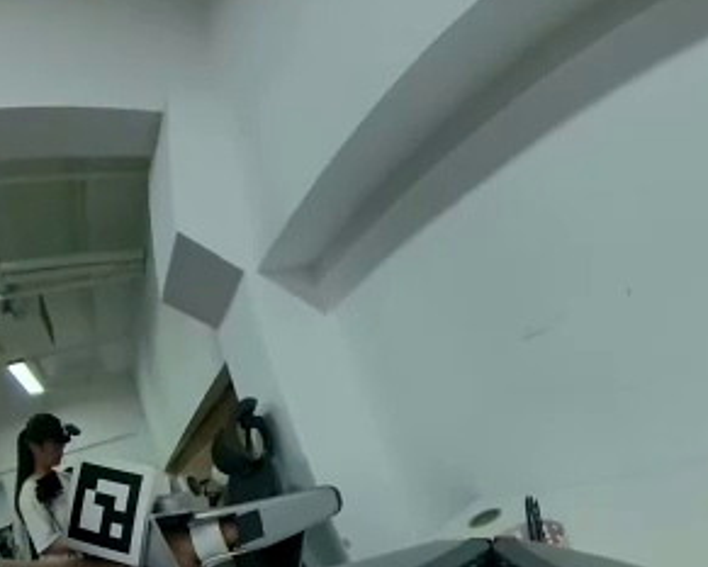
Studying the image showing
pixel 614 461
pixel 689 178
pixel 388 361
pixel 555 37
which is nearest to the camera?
pixel 689 178

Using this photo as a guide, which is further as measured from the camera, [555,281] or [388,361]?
[388,361]

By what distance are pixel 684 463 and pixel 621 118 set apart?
1.739 feet

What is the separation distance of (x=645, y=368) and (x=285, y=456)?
885mm

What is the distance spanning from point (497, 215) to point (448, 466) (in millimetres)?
547

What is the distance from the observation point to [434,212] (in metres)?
0.737

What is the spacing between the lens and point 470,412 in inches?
26.79

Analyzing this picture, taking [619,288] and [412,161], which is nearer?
[619,288]

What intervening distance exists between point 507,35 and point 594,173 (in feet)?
0.855

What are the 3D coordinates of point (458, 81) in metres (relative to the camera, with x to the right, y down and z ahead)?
(0.153, -0.349, 0.597)

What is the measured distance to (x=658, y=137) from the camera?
38.6 centimetres

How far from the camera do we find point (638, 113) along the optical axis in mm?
408

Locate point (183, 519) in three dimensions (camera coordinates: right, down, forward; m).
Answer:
(-0.128, 0.150, 0.230)

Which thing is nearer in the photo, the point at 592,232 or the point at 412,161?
the point at 592,232

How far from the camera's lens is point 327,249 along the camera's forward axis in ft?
3.500

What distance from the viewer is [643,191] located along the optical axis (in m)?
0.406

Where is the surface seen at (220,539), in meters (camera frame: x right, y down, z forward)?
(-0.104, 0.164, 0.225)

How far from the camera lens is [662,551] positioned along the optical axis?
0.220 meters

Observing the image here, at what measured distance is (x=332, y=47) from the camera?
2.391 feet

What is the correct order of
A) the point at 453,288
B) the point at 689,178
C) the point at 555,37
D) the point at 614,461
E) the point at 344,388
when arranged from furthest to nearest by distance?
1. the point at 344,388
2. the point at 453,288
3. the point at 555,37
4. the point at 614,461
5. the point at 689,178

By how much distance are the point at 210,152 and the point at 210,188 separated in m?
0.151

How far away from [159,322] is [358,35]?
2.920m

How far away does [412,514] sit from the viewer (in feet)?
2.839
